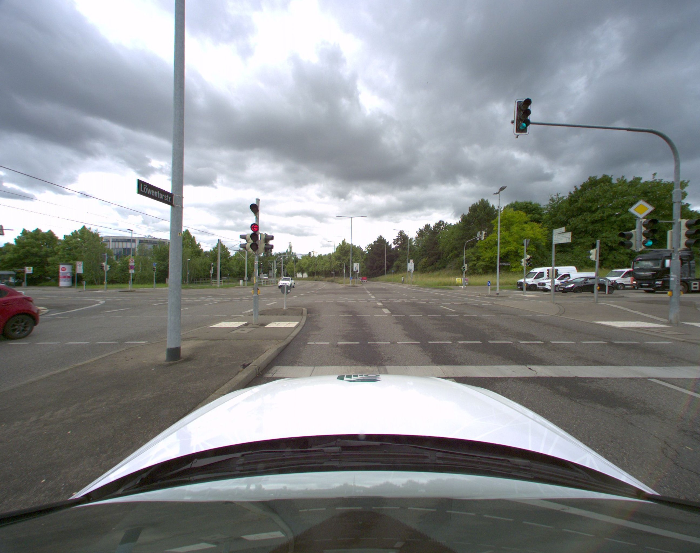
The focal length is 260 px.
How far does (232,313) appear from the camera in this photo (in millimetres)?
11015

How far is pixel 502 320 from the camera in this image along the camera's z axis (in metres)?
8.77

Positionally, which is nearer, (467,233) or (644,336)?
(644,336)

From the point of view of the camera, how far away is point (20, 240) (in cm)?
5081

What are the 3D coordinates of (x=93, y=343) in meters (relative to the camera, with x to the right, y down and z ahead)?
(-6.15, 1.59, 6.16)

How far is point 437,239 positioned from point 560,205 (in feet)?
83.0

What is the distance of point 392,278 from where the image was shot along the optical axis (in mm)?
76891

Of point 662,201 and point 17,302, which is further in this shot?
point 662,201

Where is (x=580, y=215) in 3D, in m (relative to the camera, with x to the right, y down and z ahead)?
(38.74, -10.03, 45.04)

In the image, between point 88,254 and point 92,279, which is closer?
point 88,254

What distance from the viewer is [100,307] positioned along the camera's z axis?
1436cm

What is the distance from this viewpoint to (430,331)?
7.11m

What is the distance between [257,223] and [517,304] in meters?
12.8

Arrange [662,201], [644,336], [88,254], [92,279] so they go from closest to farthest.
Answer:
[644,336], [662,201], [88,254], [92,279]

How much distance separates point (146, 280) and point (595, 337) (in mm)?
58255

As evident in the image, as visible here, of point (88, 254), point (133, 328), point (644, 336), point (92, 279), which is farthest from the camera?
point (92, 279)

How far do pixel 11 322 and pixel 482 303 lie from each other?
56.2 feet

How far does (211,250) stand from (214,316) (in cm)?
6790

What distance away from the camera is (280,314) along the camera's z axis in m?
10.3

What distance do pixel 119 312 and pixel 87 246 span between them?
5900 cm

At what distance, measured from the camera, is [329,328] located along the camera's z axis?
7.62 meters

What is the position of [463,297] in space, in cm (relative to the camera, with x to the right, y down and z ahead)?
(767, 160, 1861)

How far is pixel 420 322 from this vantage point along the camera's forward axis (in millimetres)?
8509
